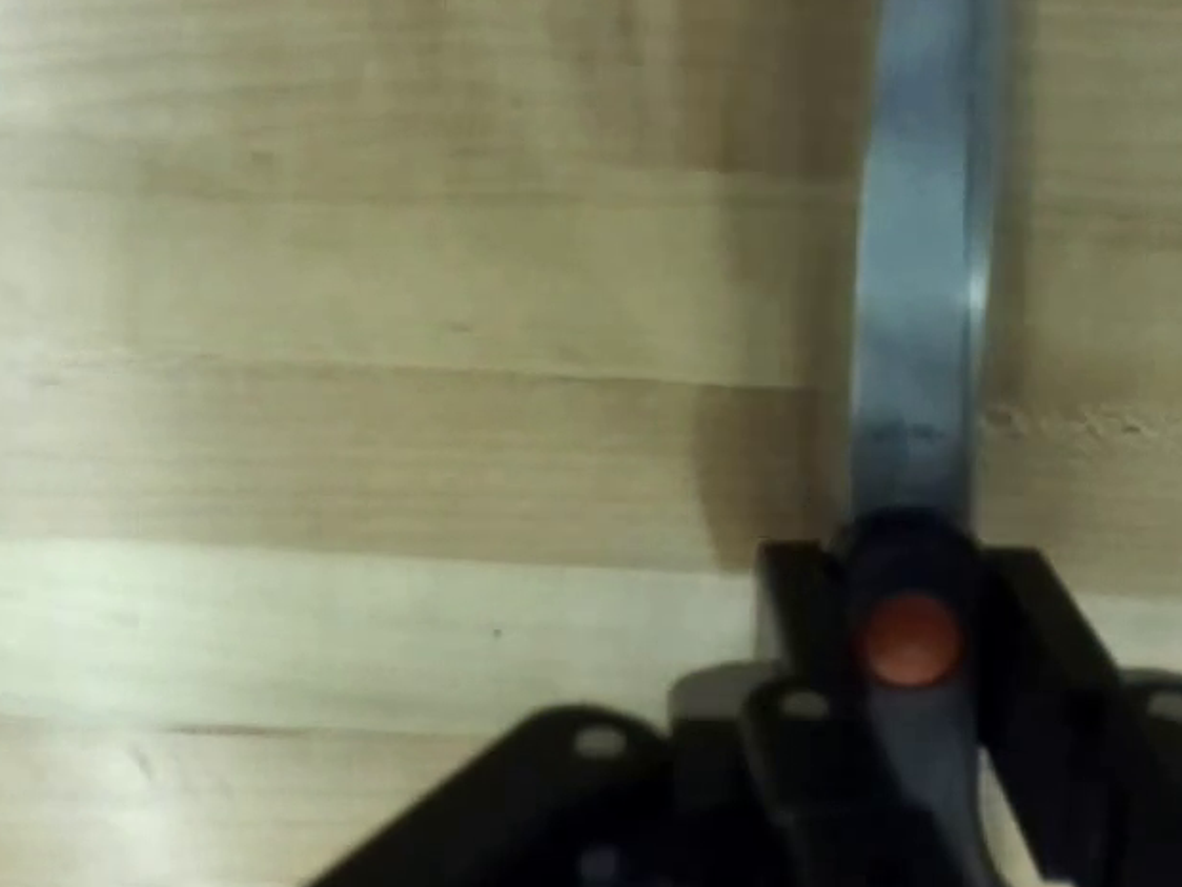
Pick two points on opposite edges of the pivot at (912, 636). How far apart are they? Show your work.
Real span ≈ 1.1 cm
Edges: (912, 592), (912, 687)
Span in pixels = 687 - 592 = 95 px
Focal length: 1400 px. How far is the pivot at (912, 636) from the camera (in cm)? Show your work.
Depth = focal length × real span / span in pixels = 1400 × 1.1 / 95 = 16.2 cm
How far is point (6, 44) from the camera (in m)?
0.161
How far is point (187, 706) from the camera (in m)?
0.191
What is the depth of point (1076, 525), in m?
0.185
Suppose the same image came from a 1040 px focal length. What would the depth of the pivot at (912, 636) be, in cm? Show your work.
Depth = focal length × real span / span in pixels = 1040 × 1.1 / 95 = 12.0 cm
